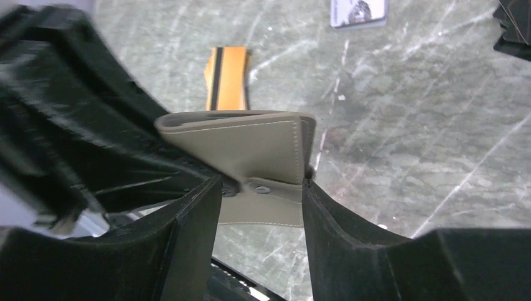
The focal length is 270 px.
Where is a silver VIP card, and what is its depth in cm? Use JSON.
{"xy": [354, 14], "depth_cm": 28.1}
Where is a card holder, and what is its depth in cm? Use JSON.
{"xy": [253, 143], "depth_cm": 14.2}
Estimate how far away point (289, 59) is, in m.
0.325
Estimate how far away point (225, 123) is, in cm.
13.3
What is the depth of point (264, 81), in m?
0.343
